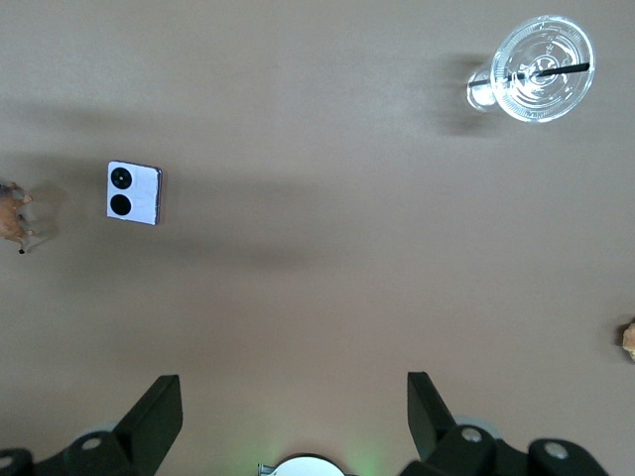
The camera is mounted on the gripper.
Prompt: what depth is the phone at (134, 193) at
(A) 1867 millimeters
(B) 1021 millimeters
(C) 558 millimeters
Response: C

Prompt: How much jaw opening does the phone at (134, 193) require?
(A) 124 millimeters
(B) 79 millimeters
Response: B

